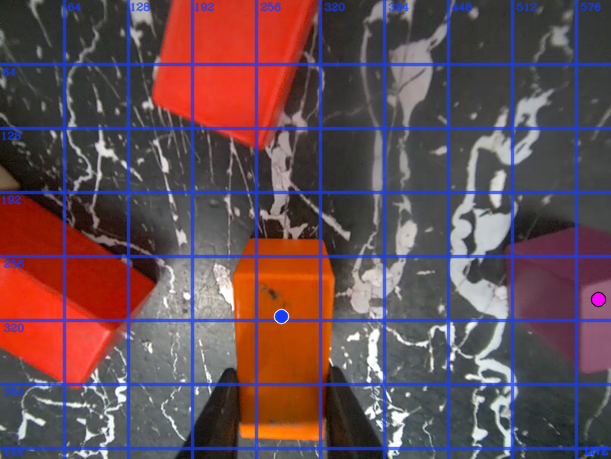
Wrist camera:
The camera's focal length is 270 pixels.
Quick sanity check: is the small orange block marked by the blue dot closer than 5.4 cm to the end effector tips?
yes
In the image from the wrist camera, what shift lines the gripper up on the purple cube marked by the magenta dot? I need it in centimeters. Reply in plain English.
You point straight at the purple cube marked by the magenta dot after moving 8.4 cm to the right and 3.5 cm up.
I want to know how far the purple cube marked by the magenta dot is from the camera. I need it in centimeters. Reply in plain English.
Relative to the camera, the purple cube marked by the magenta dot sits at a depth of 7.8 cm.
